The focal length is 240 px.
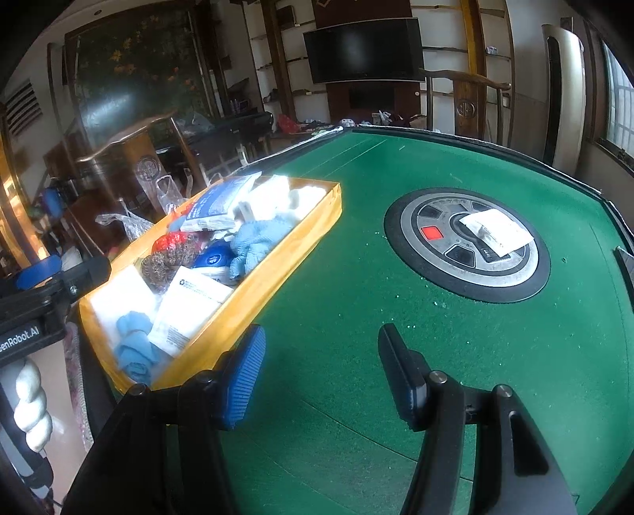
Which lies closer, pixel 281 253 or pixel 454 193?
pixel 281 253

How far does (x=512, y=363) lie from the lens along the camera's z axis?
0.13 m

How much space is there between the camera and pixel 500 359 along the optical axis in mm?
139

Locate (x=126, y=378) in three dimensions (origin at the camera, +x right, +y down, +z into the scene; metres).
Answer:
(-0.159, 0.092, 0.139)

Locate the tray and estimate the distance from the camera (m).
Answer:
(277, 273), 0.217 m

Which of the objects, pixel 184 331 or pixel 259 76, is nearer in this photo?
pixel 184 331

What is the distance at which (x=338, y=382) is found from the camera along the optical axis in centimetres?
15.4

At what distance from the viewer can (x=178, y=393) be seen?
0.06 meters

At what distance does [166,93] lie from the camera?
1884mm

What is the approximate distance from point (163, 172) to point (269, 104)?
2.58 metres

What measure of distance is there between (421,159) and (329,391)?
1.504 feet

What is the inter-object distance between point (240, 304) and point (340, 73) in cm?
266.7

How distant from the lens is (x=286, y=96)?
242.4cm

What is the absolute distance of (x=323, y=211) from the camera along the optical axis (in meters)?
0.26

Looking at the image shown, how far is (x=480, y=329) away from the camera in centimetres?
16.2

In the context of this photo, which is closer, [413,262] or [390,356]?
[390,356]

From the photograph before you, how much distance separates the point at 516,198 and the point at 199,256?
0.47 meters

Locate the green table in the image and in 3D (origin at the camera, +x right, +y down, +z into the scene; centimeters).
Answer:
(337,297), at (1.6, 2.6, 21.0)

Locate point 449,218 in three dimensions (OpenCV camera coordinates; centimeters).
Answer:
(16.5, -6.2, 27.1)
